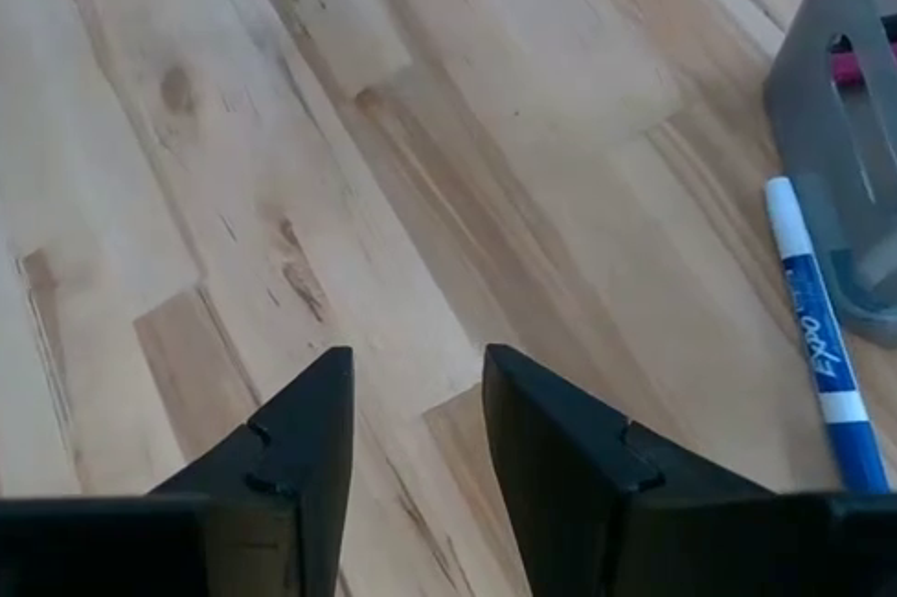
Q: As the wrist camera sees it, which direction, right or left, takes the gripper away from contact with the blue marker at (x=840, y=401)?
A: left
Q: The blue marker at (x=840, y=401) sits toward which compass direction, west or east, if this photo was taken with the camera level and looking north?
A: east
